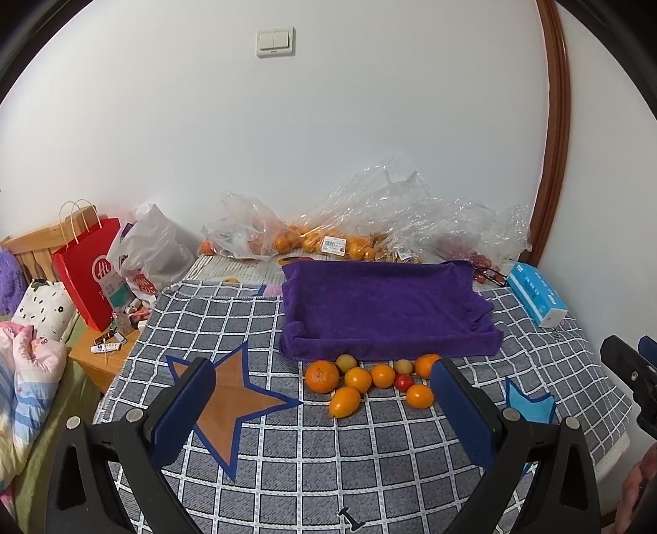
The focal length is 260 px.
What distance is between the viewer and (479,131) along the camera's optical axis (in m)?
0.519

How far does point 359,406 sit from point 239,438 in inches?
5.77

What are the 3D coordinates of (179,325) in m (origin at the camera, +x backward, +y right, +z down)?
(-0.368, -0.248, 0.093)

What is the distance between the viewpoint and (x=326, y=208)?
1.895ft

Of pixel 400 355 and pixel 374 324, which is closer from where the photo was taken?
pixel 400 355

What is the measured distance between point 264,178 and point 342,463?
0.601 m

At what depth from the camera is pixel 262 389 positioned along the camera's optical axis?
0.949 feet

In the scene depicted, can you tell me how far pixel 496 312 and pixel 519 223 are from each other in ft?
0.946

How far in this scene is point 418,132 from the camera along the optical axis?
538 millimetres

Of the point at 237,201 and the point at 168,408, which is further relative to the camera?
the point at 237,201

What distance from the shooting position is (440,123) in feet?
1.707

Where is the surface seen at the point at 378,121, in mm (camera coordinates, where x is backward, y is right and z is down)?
(-529, 118, -345)

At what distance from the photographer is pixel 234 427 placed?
235 mm

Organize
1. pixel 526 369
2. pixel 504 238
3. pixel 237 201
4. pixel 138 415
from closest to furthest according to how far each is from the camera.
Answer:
pixel 138 415
pixel 526 369
pixel 237 201
pixel 504 238

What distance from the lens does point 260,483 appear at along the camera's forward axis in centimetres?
18.4

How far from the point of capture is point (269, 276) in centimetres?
50.5

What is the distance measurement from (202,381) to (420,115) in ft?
2.153

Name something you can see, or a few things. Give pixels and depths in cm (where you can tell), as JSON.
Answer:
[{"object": "small red fruit", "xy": [403, 381], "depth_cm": 29.0}, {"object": "red paper bag", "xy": [92, 272]}, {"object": "blue tissue box", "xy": [536, 299], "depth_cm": 40.1}, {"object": "purple towel-lined tray", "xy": [382, 306], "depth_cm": 43.8}]
